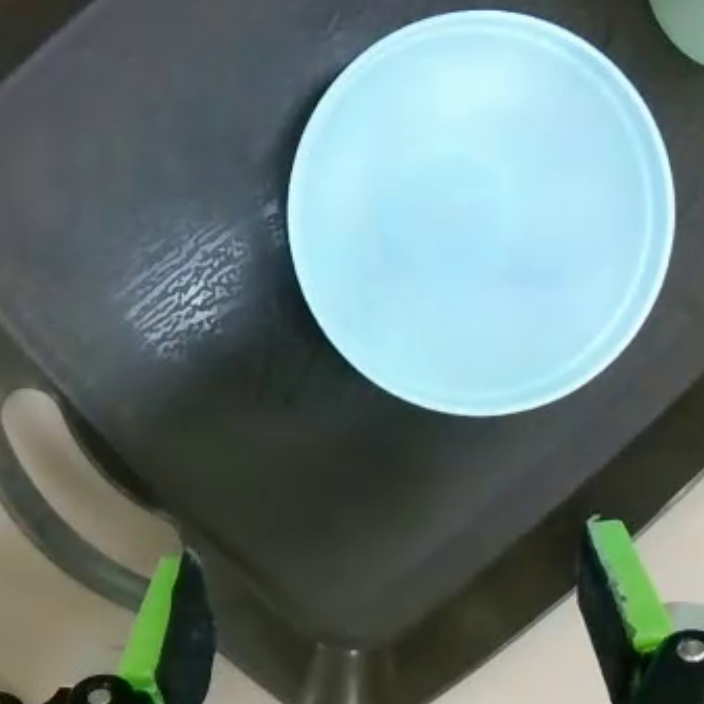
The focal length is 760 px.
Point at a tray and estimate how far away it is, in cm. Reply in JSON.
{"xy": [63, 189], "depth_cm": 23.5}
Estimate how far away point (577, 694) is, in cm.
30.7
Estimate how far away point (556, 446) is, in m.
0.272
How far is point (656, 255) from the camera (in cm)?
22.5
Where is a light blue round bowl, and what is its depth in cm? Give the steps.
Pixel: (481, 189)
Opposite edges: (481, 11), (481, 414)
Apparent size = 414 - 11 = 403 px
True size ≈ 11.7 cm
Depth = focal length × true size / apparent size = 760 × 11.7 / 403 = 22.1 cm
